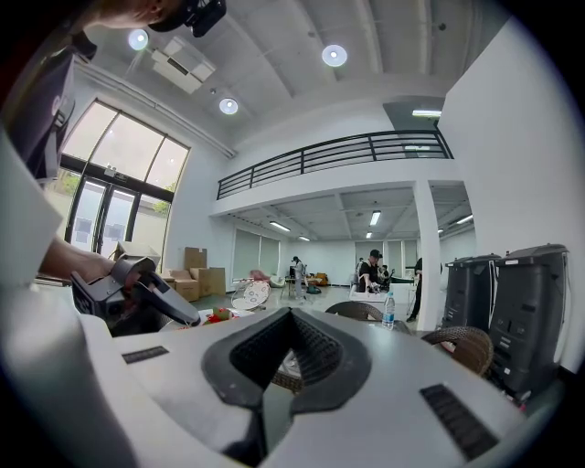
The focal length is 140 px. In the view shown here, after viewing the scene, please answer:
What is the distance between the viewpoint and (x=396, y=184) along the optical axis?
5.937 feet

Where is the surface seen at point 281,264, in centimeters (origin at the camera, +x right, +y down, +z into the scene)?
(-59.4, 126.2, 674.8)

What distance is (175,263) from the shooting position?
280.7 cm

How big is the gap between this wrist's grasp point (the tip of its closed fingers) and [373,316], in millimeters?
1190

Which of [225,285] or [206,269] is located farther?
[225,285]

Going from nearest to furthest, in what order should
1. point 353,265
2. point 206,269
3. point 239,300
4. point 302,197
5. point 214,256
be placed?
point 239,300 → point 302,197 → point 206,269 → point 214,256 → point 353,265

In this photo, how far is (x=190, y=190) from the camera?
10.431 feet

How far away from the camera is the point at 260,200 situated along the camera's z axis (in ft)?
9.220

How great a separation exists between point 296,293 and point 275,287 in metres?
1.740

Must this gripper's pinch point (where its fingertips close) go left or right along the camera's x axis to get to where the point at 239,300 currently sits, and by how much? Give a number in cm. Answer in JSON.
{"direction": "left", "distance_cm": 67.7}

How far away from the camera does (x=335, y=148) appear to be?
2424 mm

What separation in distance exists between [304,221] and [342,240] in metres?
2.710

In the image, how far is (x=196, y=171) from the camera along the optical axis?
326.5 cm

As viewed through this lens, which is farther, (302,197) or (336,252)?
(336,252)

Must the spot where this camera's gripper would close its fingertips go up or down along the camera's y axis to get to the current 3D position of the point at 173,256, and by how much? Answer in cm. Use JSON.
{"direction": "down", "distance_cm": 37.2}

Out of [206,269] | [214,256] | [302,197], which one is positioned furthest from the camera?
[214,256]

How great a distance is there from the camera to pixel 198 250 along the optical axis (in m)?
3.205

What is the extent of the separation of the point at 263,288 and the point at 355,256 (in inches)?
214.85

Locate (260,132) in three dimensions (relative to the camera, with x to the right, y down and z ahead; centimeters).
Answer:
(-92.7, -307.2, 335.9)

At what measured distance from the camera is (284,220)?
473.3 centimetres

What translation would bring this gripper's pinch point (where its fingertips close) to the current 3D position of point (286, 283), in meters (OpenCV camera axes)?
(-0.292, 1.997, 6.054)

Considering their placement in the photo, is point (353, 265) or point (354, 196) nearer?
point (354, 196)

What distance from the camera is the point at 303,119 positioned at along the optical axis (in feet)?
9.534

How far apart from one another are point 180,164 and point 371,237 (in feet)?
24.801

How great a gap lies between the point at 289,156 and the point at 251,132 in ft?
6.387

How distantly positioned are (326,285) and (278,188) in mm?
5458

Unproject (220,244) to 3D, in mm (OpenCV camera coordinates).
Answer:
(-2265, 166, 4035)
